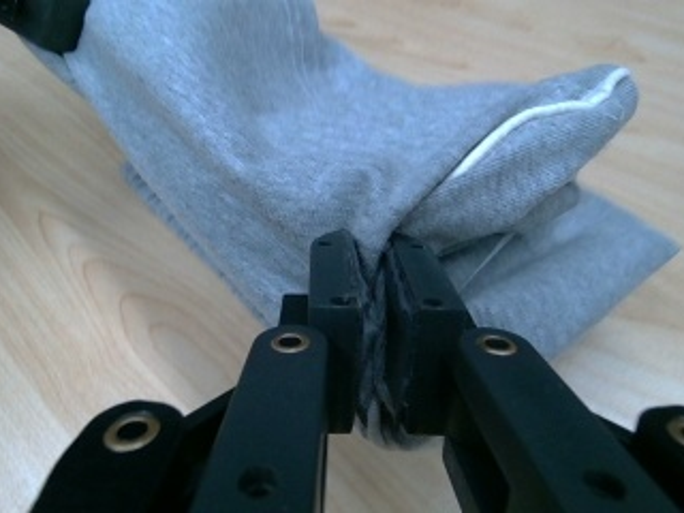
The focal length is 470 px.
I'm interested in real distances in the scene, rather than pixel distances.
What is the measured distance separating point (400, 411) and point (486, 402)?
0.074 feet

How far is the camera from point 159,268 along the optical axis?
0.668 ft

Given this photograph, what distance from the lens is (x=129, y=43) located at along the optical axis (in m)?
0.136

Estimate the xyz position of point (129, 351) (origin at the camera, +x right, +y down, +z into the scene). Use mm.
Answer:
(-84, 38, 181)

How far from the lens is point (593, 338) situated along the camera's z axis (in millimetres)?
174

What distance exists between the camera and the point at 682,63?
0.873 feet

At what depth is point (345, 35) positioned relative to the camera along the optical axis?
0.304 metres

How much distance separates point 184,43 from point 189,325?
0.345ft

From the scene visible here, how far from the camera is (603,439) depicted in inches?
2.12

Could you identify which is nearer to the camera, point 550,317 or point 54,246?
point 550,317

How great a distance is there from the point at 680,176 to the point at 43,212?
1.005 ft

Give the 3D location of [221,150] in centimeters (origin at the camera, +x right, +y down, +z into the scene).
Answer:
(-3.0, -2.6, 11.3)

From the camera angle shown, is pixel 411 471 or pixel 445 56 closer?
pixel 411 471

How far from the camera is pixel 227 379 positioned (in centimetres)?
17.2

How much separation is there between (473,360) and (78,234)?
0.691 ft

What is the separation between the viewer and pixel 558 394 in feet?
0.202

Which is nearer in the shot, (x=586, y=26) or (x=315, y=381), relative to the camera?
(x=315, y=381)

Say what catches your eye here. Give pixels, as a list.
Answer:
- garment [304,137]
